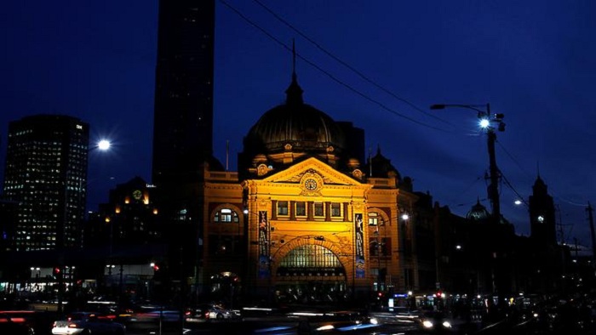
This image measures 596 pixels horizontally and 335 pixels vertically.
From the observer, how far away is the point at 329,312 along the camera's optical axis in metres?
43.2

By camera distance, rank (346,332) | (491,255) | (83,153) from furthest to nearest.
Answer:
(83,153)
(491,255)
(346,332)

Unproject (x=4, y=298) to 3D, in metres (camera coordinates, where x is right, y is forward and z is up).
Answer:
(-27.01, 60.81, -12.03)

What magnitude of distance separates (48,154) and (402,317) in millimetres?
38429

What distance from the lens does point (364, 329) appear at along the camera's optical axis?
33.9 meters

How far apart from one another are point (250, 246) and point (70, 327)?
47.9 metres

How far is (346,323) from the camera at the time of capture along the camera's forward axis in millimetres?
33594

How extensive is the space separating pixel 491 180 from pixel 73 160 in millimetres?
39065

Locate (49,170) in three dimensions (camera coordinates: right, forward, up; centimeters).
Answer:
(-2800, 7450, -34)

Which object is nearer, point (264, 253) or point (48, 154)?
point (48, 154)

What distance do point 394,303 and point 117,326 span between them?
142ft

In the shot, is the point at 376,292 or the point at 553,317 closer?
the point at 553,317

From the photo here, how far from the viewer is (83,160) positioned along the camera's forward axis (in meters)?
58.6

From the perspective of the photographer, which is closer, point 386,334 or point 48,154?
point 386,334

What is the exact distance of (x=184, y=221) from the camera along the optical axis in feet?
69.7

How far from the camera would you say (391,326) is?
44.4 m

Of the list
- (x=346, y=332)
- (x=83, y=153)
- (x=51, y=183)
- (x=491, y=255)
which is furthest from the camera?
(x=51, y=183)

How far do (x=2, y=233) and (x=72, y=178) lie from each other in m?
24.1

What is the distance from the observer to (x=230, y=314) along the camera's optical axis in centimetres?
4972

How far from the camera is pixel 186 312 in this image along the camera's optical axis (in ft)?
167

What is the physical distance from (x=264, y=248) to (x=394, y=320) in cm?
3094

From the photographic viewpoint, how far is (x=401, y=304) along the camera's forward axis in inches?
2958

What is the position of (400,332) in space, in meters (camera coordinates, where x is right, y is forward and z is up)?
(5.87, 37.81, -9.43)
